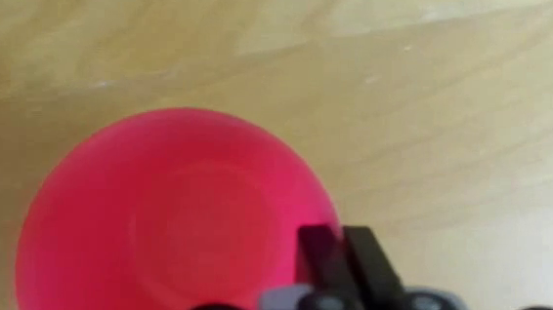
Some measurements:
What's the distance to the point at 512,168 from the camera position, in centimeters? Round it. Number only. 28
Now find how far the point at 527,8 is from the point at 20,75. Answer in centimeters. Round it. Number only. 19
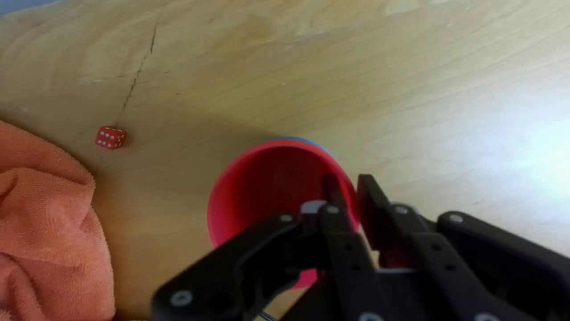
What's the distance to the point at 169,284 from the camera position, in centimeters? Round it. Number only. 9
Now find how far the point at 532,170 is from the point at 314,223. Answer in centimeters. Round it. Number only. 26
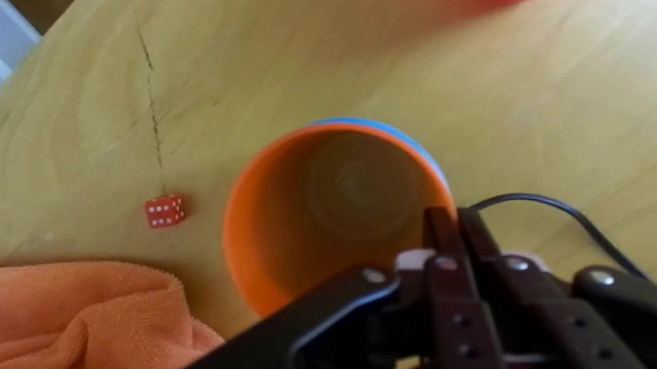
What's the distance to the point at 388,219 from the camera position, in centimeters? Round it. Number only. 25
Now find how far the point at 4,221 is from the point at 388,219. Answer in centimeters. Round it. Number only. 23
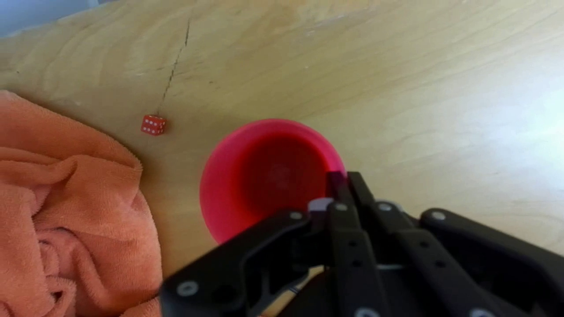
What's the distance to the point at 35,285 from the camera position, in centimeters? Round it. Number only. 25
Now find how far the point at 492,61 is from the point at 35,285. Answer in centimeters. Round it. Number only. 41
